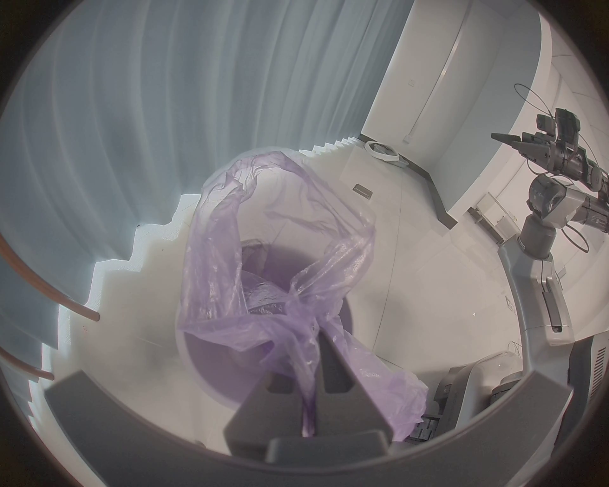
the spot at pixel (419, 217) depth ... 98 cm
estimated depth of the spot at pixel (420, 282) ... 62 cm
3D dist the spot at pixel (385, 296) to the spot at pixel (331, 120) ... 122 cm
